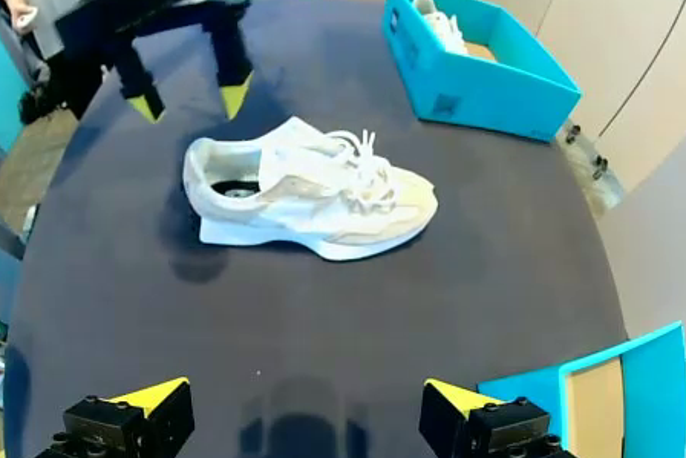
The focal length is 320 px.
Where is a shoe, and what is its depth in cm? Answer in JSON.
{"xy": [311, 189], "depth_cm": 29.1}
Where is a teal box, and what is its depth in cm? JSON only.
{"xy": [522, 94], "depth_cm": 38.2}
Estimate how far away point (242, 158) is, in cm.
34.1
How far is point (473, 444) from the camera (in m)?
0.073
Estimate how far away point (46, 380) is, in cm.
30.2
